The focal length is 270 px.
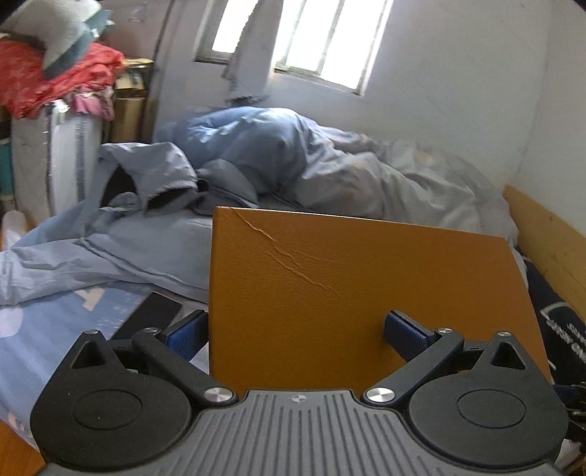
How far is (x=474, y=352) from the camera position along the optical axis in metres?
0.082

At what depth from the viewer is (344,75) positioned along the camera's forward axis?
3.766 feet

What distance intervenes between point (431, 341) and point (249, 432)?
7.8 cm

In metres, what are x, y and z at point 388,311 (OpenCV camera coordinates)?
(0.051, 0.034, 0.151)

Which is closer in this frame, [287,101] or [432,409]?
[432,409]

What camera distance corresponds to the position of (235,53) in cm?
95.3

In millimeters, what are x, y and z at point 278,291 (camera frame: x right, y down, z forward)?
(-12, 20, 143)

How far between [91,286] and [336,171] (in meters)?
0.749

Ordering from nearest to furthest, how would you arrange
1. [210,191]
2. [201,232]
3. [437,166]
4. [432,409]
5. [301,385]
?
[432,409]
[301,385]
[201,232]
[210,191]
[437,166]

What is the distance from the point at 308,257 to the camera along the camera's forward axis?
0.513 ft

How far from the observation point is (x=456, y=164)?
101.1 centimetres

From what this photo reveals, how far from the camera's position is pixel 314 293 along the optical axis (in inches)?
5.77

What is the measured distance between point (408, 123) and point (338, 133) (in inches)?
15.12

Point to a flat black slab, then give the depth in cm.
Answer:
[150,317], 36.6 cm

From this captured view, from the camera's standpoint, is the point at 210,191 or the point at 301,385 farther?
the point at 210,191

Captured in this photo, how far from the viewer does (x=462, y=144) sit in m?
1.178

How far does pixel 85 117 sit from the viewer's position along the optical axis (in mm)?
670

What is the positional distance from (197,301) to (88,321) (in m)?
0.190
